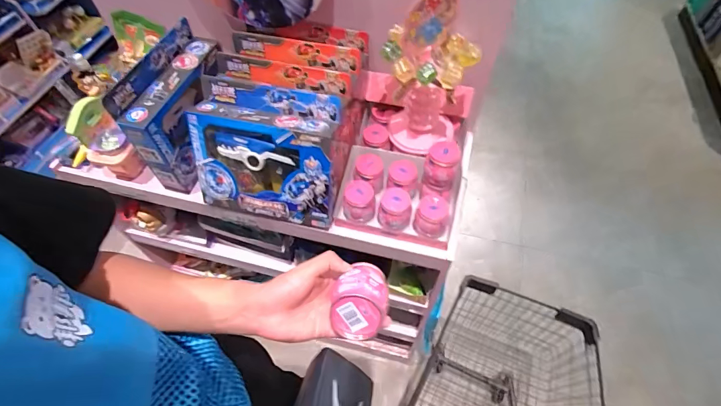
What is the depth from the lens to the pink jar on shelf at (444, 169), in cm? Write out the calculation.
Opposite edges: (448, 141), (435, 190)
Physical size parallel to the image plane ≈ 9.5 cm
Apparent size = √((448 - 435)² + (190 - 141)²) = 51 px
Focal length ≈ 380 px
Depth = focal length × physical size / apparent size = 380 × 9.5 / 51 = 70.8 cm
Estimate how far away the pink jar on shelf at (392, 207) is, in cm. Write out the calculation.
Opposite edges: (394, 187), (394, 232)
Physical size parallel to the image plane ≈ 8.8 cm
Apparent size = 232 - 187 = 45 px
Depth = focal length × physical size / apparent size = 380 × 8.8 / 45 = 74.3 cm
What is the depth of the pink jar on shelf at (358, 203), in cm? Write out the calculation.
Opposite edges: (359, 179), (359, 223)
Physical size parallel to the image plane ≈ 8.6 cm
Apparent size = 223 - 179 = 44 px
Depth = focal length × physical size / apparent size = 380 × 8.6 / 44 = 74.3 cm
